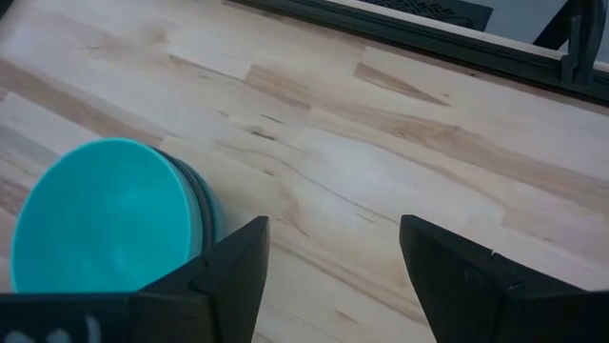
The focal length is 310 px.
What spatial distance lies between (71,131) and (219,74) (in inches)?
8.14

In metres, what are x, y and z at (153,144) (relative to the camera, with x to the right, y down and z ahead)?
(-0.179, -0.034, 0.362)

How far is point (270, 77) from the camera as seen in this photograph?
355 millimetres

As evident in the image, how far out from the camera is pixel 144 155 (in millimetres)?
231

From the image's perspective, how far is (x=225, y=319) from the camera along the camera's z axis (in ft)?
0.217

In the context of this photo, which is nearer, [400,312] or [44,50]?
[400,312]

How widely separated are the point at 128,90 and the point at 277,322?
331 millimetres

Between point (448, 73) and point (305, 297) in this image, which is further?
point (448, 73)

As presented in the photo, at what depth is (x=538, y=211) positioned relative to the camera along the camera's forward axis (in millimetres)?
269

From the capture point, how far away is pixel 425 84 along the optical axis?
1.045 ft

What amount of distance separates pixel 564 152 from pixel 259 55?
327 mm

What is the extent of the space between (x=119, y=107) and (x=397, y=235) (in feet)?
1.192

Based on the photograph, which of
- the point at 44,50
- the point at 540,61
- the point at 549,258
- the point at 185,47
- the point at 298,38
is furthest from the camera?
the point at 44,50

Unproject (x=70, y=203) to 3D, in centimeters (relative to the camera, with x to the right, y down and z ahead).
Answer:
(-19.0, 2.4, 24.8)

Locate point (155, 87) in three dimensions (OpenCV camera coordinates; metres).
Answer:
(-0.187, -0.107, 0.383)

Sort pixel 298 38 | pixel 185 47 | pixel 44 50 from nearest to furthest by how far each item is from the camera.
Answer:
1. pixel 298 38
2. pixel 185 47
3. pixel 44 50

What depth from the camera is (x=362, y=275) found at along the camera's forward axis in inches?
11.14

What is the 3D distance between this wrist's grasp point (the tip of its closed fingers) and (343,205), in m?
0.196

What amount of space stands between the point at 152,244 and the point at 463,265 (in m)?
0.256

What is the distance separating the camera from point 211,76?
37.1 cm

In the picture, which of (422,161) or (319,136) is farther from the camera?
(319,136)

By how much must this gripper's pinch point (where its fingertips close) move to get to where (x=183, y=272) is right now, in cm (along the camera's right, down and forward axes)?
(-3.7, 0.3, -4.3)

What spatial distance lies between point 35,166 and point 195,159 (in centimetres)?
22.1

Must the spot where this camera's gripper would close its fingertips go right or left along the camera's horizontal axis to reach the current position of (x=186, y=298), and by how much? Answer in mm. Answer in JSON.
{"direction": "left", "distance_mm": 30}

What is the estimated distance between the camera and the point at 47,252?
0.791ft

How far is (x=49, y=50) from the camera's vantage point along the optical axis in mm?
436

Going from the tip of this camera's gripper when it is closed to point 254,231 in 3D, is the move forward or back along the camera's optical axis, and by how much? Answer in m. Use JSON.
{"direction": "back", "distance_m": 0.018}
